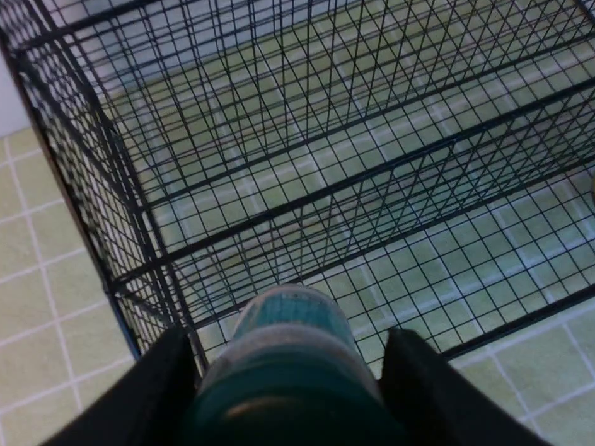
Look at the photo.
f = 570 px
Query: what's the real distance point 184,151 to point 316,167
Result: roughly 9.4 cm
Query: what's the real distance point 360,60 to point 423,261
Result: roughly 16.2 cm
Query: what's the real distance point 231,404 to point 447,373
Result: roughly 3.8 cm
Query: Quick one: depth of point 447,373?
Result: roughly 9.5 cm
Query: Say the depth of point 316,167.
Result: roughly 39.5 cm
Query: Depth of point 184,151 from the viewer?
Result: roughly 39.8 cm
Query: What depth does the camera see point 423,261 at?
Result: roughly 36.9 cm
